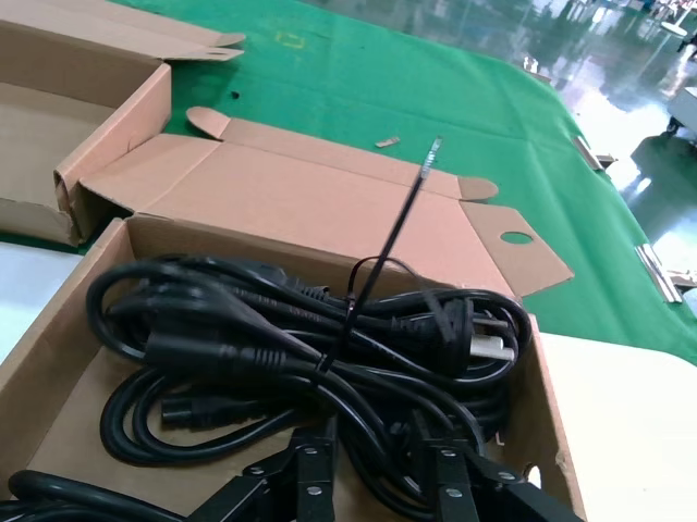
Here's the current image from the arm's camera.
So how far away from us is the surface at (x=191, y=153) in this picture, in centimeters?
roughly 34.4 cm
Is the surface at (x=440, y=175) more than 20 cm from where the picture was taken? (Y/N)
Y
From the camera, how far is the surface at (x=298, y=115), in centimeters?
roughly 45.9 cm
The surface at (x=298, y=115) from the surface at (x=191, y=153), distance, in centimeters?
roughly 15.3 cm
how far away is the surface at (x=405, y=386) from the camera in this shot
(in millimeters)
roughly 202 mm
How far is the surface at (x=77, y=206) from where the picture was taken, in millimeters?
roughly 259 mm
